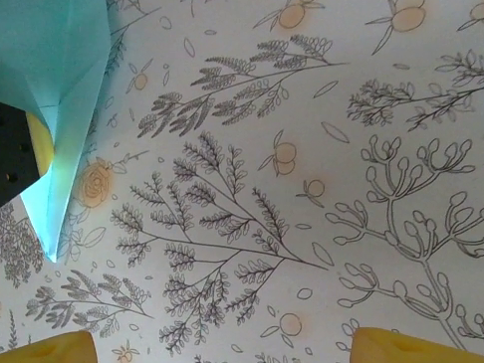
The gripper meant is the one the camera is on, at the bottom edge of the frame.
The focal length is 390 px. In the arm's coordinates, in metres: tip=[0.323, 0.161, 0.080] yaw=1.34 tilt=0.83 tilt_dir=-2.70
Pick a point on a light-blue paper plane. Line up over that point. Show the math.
Light-blue paper plane: at (42, 13)
Where the gripper would land: (321, 318)
Error right in the image ≈ -0.153 m
Error up in the image ≈ 0.177 m
Image right, in the arm's axes = (cos(yaw), sin(yaw)) = (cos(1.34), sin(1.34)) = (0.229, 0.973)
Image up, in the arm's axes = (-sin(yaw), cos(yaw)) = (-0.973, 0.229)
Move = error right × image right + error up × image up = -0.153 × (0.229, 0.973) + 0.177 × (-0.973, 0.229) = (-0.207, -0.108) m
Target = tip + move = (0.323, 0.161) + (-0.207, -0.108) = (0.116, 0.053) m
Length of the move = √((-0.207)² + (-0.108)²) = 0.233 m
Lined up to begin with (within 0.02 m)? 0.233 ≥ 0.02, so no
